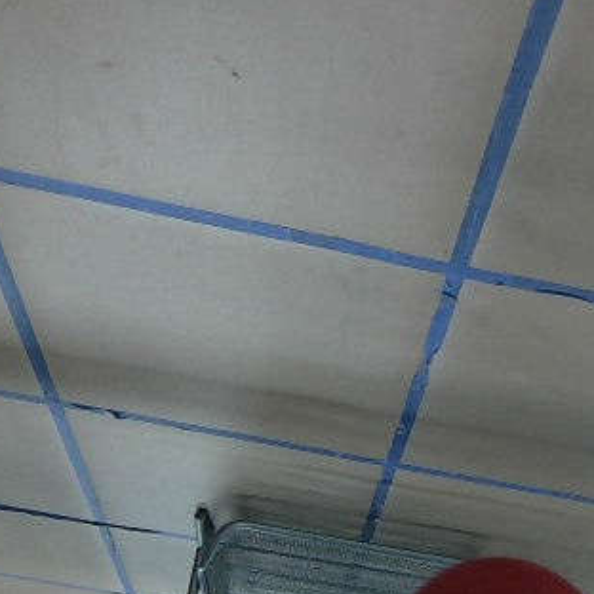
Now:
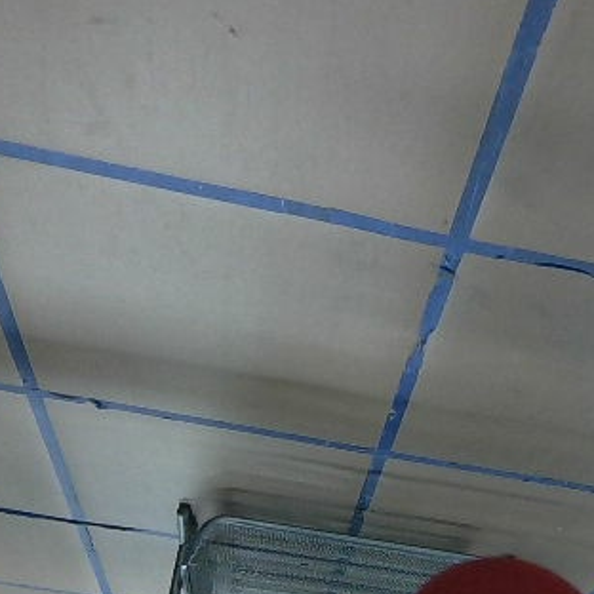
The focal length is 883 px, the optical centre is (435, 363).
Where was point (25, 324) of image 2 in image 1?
[46, 340]
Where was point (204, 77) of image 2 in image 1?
[209, 115]
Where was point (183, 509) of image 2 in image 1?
[201, 513]
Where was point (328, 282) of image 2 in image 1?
[334, 305]
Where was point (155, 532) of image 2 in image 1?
[173, 534]
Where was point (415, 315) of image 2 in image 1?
[420, 336]
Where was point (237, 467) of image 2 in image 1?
[252, 475]
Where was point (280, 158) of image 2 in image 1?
[285, 191]
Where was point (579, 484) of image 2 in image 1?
[586, 497]
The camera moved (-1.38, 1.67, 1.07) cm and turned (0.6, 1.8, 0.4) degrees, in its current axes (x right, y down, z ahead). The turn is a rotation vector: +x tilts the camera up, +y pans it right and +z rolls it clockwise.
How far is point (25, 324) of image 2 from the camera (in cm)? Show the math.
Match in image 1: (46, 340)
Lens distortion: small
With the camera's turn undone = (46, 340) rotated by (-0.6, -1.8, -0.4) degrees = (12, 352)
Disparity in y = 352 − 324 = 28 px
Pixels from centre = 352 − 363 = -11 px
Depth = (focal length × move down − pixels from centre × move ahead) ÷ disparity = (883 × 1.67 − (-11) × 1.07) ÷ 28 = (1474.61 − (-11.77)) ÷ 28 = 1486.38 ÷ 28 = 53.1 cm
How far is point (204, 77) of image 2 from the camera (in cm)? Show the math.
Match in image 1: (209, 115)
Lens distortion: small
With the camera's turn undone = (209, 115) rotated by (-0.6, -1.8, -0.4) degrees = (178, 125)
Disparity in y = 125 − 77 = 48 px
Pixels from centre = 125 − 363 = -238 px
Depth = (focal length × move down − pixels from centre × move ahead) ÷ disparity = (883 × 1.67 − (-238) × 1.07) ÷ 48 = (1474.61 − (-254.66)) ÷ 48 = 1729.27 ÷ 48 = 36.0 cm
